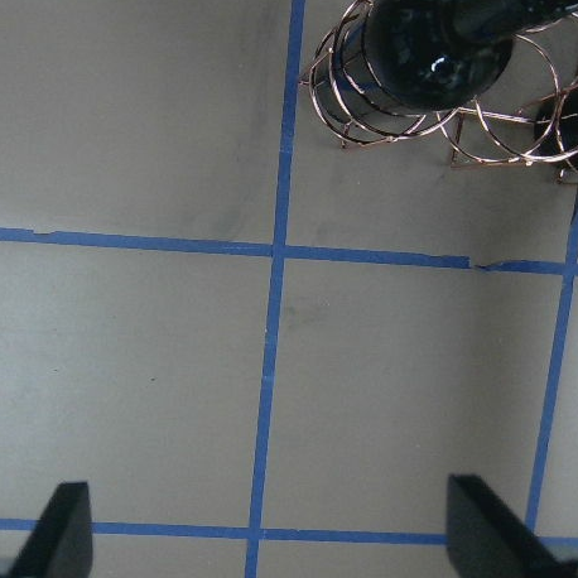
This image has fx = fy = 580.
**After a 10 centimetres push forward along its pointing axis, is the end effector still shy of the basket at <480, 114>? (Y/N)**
Y.

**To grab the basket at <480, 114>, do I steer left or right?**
Hmm, right.

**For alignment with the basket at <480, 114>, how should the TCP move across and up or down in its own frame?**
Go 15.0 centimetres right and 14.0 centimetres up.

